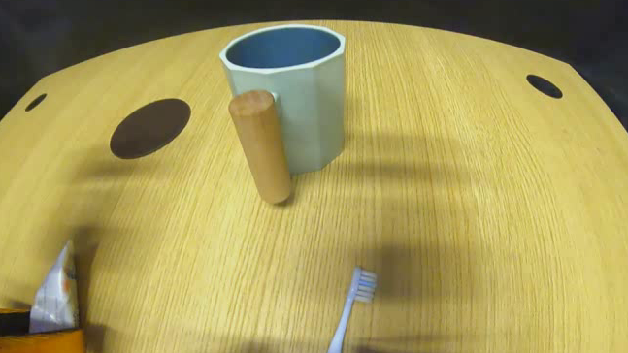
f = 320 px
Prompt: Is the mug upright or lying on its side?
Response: It's upright.

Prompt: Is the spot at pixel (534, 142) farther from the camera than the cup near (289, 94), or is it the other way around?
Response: spot at pixel (534, 142)

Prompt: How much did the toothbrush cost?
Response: The photo can't show what the toothbrush cost, so I can't tell.

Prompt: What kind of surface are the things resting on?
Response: They are on a light wood-grain table top.

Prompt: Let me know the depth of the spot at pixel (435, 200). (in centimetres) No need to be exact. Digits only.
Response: 22

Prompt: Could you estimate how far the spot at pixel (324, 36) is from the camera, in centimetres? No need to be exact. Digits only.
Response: 19

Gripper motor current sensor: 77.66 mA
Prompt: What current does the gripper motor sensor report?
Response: 77.66 mA

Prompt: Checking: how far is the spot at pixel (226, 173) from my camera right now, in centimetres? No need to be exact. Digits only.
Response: 25

